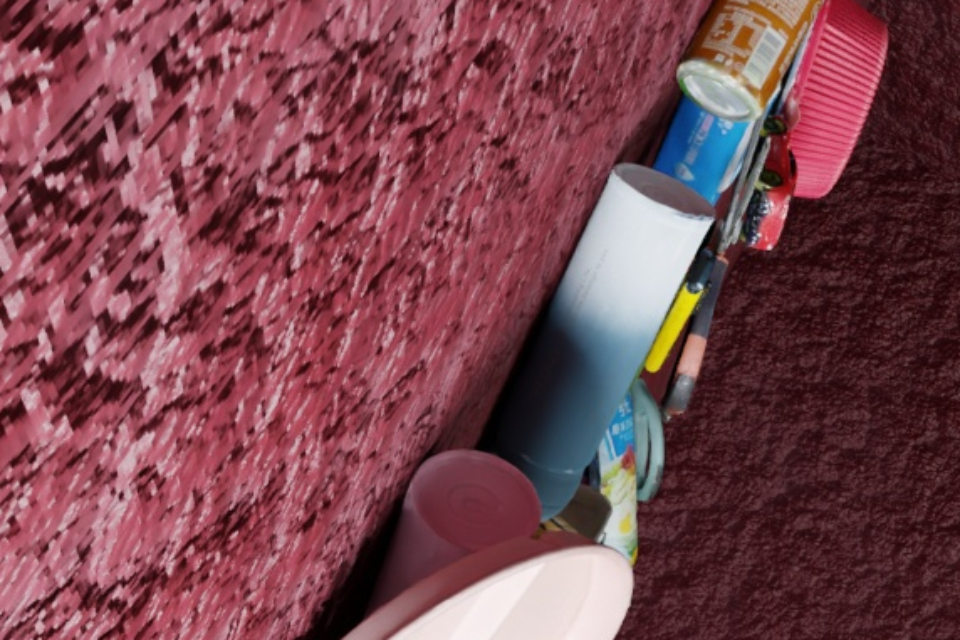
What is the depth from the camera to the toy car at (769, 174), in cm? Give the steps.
Opposite edges: (781, 116), (749, 248)
Actual size parallel to the image plane ≈ 8.8 cm
Apparent size = √((781 - 749)² + (248 - 116)²) = 136 px
Focal length ≈ 1540 px
Depth = focal length × actual size / apparent size = 1540 × 8.8 / 136 = 99.6 cm
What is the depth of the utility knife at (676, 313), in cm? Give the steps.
Opposite edges: (713, 250), (648, 374)
Actual size parallel to the image plane ≈ 8.5 cm
Apparent size = √((713 - 648)² + (374 - 250)²) = 140 px
Depth = focal length × actual size / apparent size = 1540 × 8.5 / 140 = 93.5 cm
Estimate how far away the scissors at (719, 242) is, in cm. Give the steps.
Opposite edges: (769, 144), (659, 399)
Actual size parallel to the image plane ≈ 17.4 cm
Apparent size = √((769 - 659)² + (399 - 144)²) = 278 px
Depth = focal length × actual size / apparent size = 1540 × 17.4 / 278 = 96.4 cm
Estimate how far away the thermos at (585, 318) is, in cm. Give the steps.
Opposite edges: (671, 176), (524, 474)
Actual size parallel to the image plane ≈ 19.3 cm
Apparent size = √((671 - 524)² + (474 - 176)²) = 332 px
Depth = focal length × actual size / apparent size = 1540 × 19.3 / 332 = 89.5 cm
